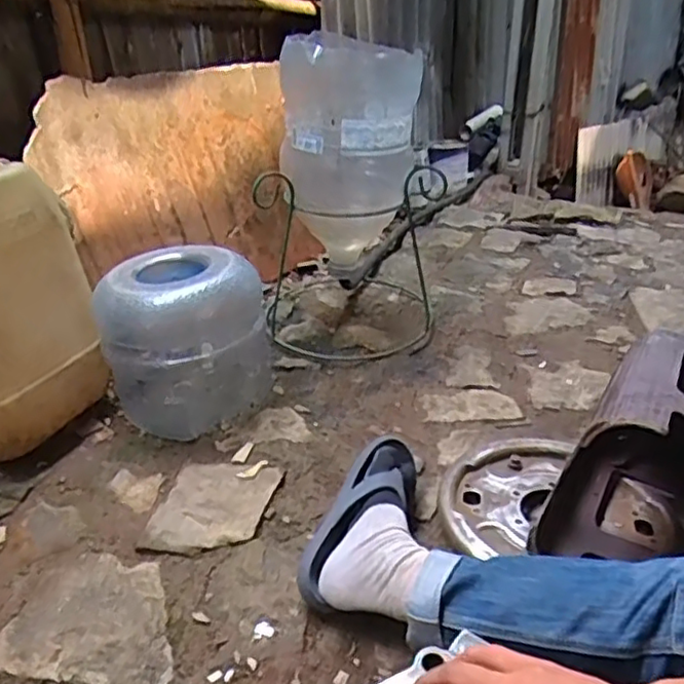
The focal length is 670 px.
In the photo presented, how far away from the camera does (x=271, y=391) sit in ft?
3.837

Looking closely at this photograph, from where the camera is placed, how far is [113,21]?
4.111 feet

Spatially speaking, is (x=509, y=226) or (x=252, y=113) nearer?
(x=252, y=113)

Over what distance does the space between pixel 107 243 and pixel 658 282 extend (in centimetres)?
122.8

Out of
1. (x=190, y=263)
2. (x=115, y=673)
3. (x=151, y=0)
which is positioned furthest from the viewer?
(x=151, y=0)

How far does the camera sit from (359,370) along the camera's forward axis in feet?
4.082

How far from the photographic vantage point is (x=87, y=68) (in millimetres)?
1173

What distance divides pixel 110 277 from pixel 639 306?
3.607 ft

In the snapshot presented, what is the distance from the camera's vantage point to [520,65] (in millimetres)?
2245

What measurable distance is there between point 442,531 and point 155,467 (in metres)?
0.438

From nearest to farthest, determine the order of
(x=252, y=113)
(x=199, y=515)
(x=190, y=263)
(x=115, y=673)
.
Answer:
1. (x=115, y=673)
2. (x=199, y=515)
3. (x=190, y=263)
4. (x=252, y=113)

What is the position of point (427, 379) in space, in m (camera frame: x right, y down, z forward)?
(0.156, 0.068, 1.227)

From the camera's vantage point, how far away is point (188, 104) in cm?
137.3

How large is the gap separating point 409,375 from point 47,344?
2.001 ft

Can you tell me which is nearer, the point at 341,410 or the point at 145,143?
the point at 341,410

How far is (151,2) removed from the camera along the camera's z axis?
1272 millimetres

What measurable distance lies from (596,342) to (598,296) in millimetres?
209

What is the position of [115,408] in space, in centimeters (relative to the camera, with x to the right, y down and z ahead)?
(-38.3, 11.2, 114.2)

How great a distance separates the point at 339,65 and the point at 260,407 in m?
0.561

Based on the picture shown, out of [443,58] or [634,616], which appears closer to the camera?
[634,616]

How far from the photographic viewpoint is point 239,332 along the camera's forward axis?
44.90 inches

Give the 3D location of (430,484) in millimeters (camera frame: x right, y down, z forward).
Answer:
(129, 206, 978)

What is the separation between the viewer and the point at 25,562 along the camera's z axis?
2.824 feet
